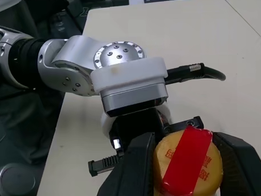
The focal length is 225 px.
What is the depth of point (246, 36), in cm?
44.5
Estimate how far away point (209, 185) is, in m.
0.077
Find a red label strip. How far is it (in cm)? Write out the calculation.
Location: (185, 159)
Edge pixels: (174, 195), (199, 128)
Apparent size = sqrt((199 - 174)**2 + (195 - 128)**2) = 72 px
True size ~ 2.6 cm
Distance from the camera = focal length * true size / apparent size = 225 * 2.6 / 72 = 8.1 cm
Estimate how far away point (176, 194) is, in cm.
7.8
